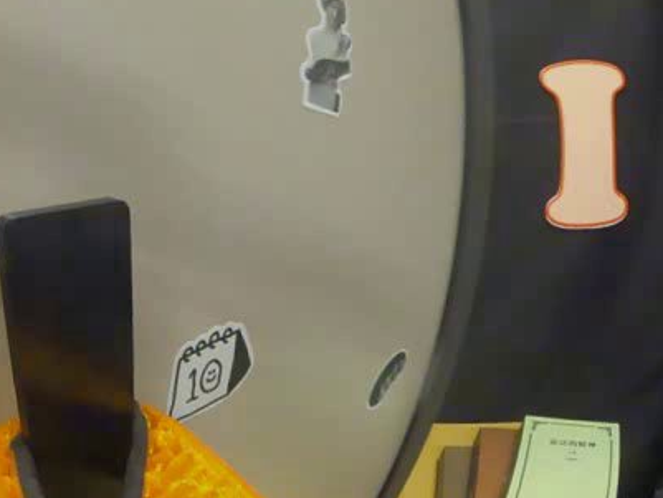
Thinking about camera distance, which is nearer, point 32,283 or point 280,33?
point 32,283

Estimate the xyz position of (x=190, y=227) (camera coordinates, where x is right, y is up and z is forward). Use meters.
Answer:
(-0.040, 0.007, 0.147)

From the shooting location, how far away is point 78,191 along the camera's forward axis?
117 mm

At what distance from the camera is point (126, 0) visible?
0.377ft

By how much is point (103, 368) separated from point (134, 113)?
0.246 ft

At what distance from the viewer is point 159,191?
0.449 ft

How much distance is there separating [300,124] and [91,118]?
7.5 cm

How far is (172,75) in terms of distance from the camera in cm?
13.2

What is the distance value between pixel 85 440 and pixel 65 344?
0.110ft

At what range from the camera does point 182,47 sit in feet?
0.43

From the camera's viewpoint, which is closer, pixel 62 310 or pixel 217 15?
pixel 62 310

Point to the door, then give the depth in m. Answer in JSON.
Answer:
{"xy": [187, 81], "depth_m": 0.135}

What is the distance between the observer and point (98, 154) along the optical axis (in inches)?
4.73

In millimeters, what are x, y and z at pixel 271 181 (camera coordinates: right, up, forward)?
(-19, 24, 167)

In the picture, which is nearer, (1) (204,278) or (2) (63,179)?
(2) (63,179)

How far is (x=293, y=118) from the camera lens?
170 mm

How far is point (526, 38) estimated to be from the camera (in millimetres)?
739

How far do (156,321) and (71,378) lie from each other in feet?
0.13
